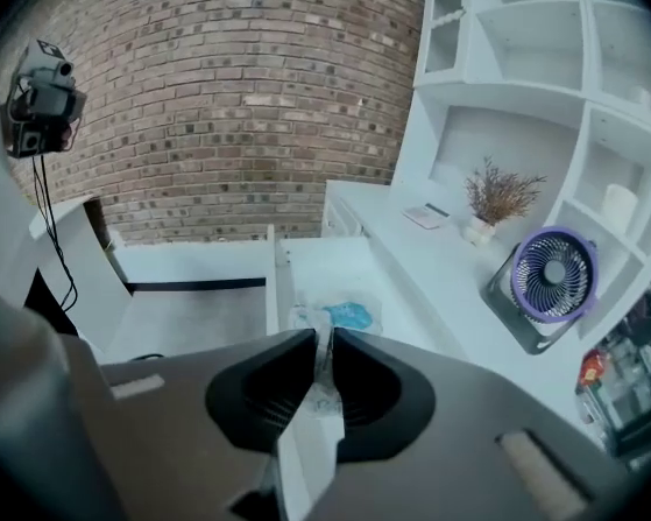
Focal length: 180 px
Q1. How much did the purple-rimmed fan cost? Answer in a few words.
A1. Can't tell from the photo.

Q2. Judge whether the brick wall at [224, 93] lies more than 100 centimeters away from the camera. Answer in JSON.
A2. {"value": false}

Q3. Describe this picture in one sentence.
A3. A robot or hand-held gripper holds a piece of clear plastic above an open white drawer, with a white desk holding a fan and a dried plant to the right and a wall behind.

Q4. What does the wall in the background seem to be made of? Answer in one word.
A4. Brick

